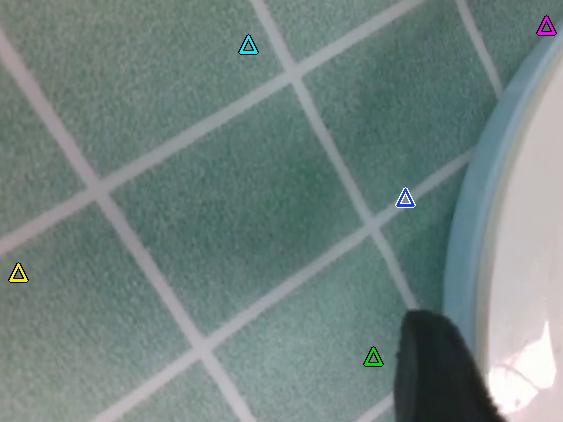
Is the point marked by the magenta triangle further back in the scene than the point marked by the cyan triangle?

Yes.

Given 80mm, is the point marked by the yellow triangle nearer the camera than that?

No.

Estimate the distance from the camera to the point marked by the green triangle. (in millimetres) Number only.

174

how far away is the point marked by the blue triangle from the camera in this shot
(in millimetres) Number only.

173

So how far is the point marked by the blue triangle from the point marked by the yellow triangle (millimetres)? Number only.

101

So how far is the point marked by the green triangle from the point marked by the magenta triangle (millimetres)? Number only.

110

